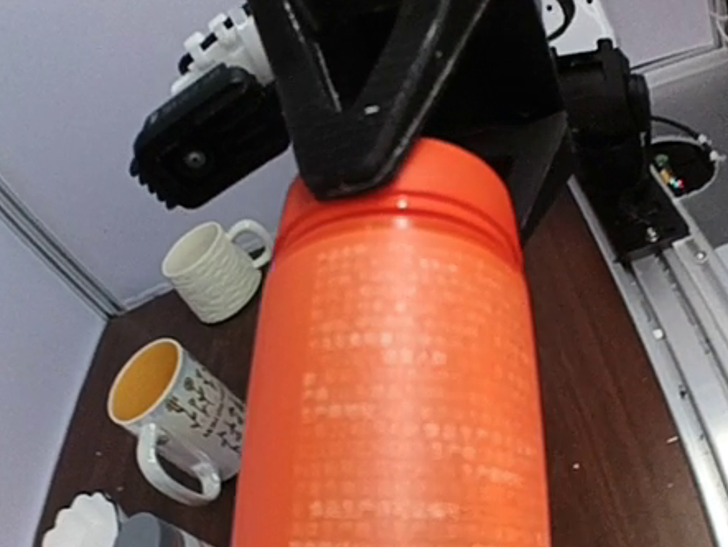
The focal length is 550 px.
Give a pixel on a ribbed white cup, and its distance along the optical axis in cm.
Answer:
[216,269], 62.7 cm

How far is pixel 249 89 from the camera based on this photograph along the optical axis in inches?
6.81

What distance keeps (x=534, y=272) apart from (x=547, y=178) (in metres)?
0.35

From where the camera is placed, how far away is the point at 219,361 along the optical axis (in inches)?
24.17

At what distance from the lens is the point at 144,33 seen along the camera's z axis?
61.0 cm

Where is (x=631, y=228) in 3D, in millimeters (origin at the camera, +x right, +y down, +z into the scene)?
(231, -42, 442)

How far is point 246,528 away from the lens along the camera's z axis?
2.83 inches

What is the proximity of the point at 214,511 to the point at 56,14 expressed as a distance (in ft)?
2.02

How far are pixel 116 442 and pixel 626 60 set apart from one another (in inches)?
26.34

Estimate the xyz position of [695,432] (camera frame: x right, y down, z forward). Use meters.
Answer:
(0.220, 0.102, 0.312)

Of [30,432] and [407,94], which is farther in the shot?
[30,432]

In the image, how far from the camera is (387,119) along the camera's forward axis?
3.61 inches

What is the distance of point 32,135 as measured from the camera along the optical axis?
2.265ft

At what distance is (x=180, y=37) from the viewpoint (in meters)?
0.62

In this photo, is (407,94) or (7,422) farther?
(7,422)

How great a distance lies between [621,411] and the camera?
13.74 inches

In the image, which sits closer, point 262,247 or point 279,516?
point 279,516

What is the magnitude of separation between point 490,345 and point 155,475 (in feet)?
1.26
